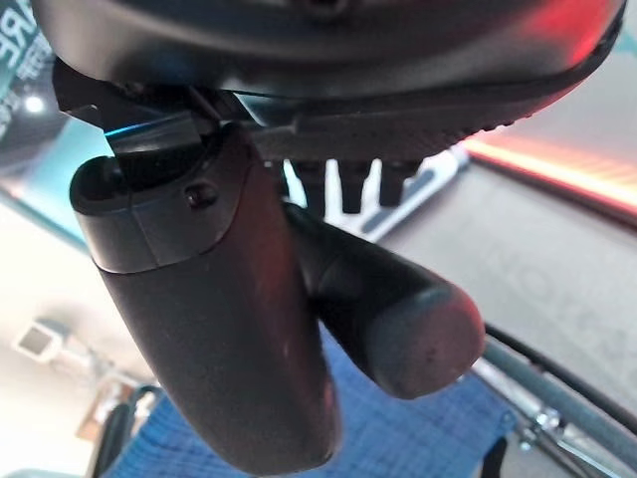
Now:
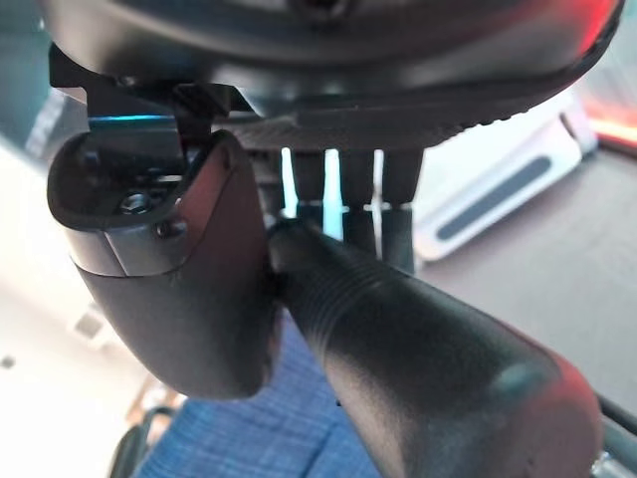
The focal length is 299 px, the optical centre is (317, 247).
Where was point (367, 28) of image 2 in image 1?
on the gripper
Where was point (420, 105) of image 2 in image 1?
on the gripper
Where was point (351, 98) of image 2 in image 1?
on the gripper
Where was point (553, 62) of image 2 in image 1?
on the gripper
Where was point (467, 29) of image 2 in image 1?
on the gripper
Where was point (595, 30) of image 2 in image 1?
on the gripper
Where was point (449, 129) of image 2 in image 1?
on the gripper
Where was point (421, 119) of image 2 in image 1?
on the gripper
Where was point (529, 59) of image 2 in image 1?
on the gripper
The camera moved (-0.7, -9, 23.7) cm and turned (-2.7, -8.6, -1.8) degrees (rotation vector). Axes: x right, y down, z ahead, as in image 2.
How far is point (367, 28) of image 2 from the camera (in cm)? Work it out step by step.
In image 1: it moves with the camera, so can't triangulate
Depth ≈ 4.3 cm
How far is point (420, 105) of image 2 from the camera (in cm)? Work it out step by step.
In image 1: it moves with the camera, so can't triangulate
Depth ≈ 5.8 cm
